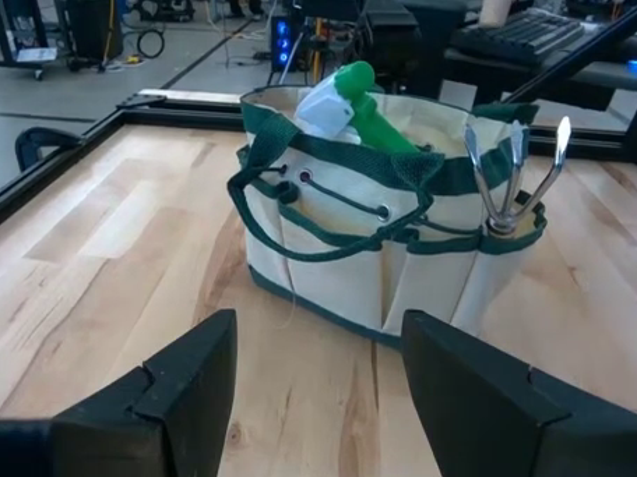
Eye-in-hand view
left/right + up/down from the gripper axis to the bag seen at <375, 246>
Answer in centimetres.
Move the gripper 4.5 cm right and 3.4 cm down.

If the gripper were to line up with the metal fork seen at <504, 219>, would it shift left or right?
The metal fork seen at <504, 219>? right.

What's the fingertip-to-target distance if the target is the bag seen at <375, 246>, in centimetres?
16.4 cm away.

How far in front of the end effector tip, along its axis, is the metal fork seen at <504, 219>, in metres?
The metal fork seen at <504, 219>: 0.131 m.

